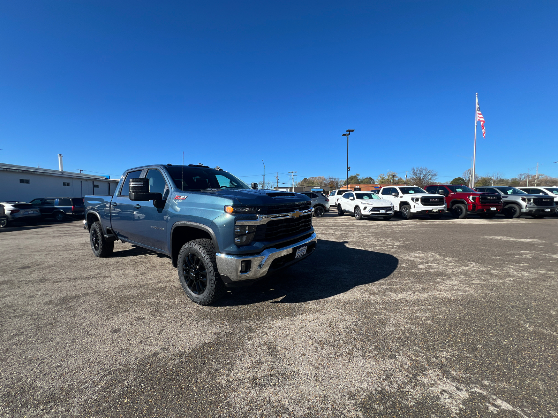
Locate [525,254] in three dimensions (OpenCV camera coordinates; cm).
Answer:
(570, 104, 588)

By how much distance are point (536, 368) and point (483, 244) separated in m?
6.10

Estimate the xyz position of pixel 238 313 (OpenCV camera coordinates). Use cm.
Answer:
(-50, 128, 312)

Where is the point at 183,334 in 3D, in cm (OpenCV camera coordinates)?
(-100, 132, 267)

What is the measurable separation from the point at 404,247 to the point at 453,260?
1.38m

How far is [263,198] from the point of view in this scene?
10.5 feet

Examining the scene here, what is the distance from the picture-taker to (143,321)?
2934mm

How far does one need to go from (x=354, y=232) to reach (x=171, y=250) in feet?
23.9

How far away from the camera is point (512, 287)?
3.86 m

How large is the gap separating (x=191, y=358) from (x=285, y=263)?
1519 millimetres

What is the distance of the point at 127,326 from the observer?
111 inches

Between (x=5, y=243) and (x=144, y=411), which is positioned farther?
(x=5, y=243)

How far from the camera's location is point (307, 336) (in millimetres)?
2602

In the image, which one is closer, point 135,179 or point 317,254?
point 135,179

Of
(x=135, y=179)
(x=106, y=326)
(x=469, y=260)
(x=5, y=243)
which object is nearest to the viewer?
(x=106, y=326)

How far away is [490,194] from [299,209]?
14.2m

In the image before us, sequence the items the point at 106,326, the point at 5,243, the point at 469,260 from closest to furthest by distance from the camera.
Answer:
the point at 106,326
the point at 469,260
the point at 5,243

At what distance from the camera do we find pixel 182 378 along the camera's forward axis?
6.67ft

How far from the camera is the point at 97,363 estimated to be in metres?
2.22

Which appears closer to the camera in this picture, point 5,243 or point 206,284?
point 206,284

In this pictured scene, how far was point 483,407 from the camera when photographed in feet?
5.68

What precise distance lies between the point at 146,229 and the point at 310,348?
316 centimetres

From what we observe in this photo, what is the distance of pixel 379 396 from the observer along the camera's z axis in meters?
1.83
